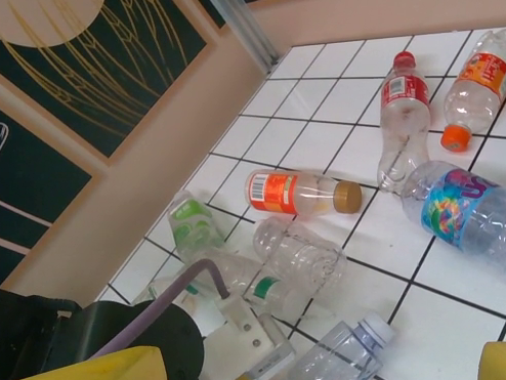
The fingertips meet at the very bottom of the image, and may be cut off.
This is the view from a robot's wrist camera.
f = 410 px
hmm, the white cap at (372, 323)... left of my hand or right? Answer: Right.
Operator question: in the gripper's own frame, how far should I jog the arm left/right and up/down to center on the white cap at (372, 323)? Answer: 5.5cm to the right, then 19.4cm down.
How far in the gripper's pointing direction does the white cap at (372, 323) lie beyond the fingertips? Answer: About 23.7cm.
